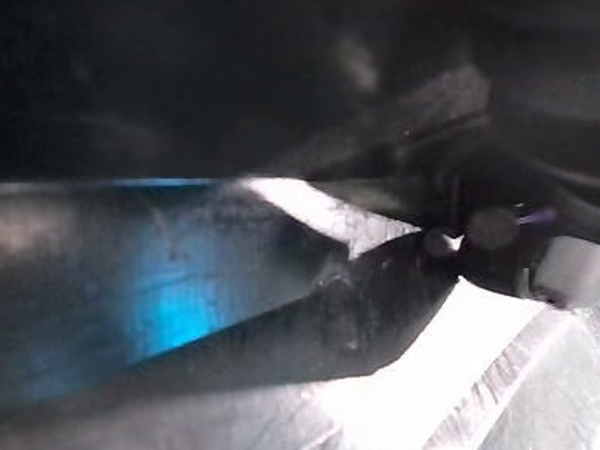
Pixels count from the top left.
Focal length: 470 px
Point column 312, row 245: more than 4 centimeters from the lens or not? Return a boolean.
True
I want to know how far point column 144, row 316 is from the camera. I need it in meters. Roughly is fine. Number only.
0.07
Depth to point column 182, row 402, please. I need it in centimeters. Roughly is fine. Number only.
10
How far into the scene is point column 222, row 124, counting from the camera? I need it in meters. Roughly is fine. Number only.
0.07
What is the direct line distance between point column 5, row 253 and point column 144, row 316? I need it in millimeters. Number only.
19
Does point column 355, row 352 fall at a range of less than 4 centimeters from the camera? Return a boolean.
False
